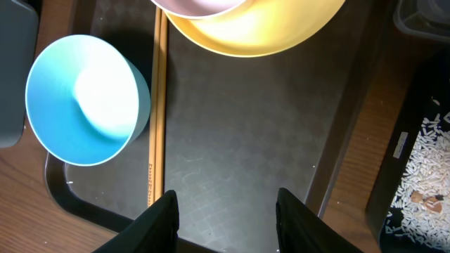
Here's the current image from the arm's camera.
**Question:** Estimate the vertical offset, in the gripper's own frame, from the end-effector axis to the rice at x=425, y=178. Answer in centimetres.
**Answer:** down by 5.7 cm

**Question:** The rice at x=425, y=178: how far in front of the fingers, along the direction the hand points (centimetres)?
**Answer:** 9.5 cm

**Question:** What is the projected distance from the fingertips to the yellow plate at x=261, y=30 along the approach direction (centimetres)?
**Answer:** 16.4 cm

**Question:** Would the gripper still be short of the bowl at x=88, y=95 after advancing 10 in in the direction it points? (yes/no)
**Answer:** no

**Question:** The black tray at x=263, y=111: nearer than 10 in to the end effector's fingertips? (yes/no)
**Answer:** yes

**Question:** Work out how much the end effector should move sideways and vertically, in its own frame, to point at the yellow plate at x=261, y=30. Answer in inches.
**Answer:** right by 1.4 in, up by 2.5 in

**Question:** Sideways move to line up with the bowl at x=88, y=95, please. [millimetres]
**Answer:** left by 153 mm

